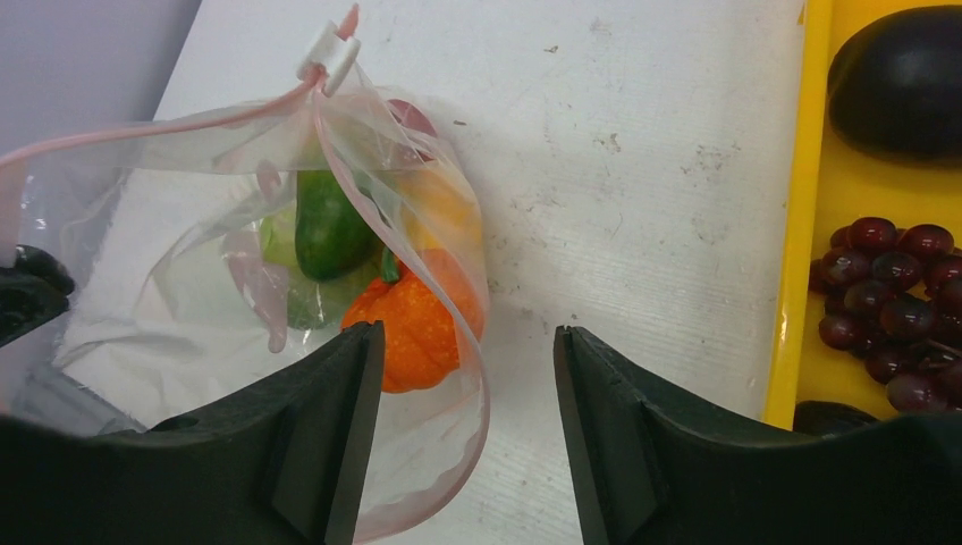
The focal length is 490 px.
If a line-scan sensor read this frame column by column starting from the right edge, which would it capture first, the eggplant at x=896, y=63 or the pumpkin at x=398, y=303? the eggplant
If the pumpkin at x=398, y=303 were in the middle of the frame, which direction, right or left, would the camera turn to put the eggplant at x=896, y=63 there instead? right
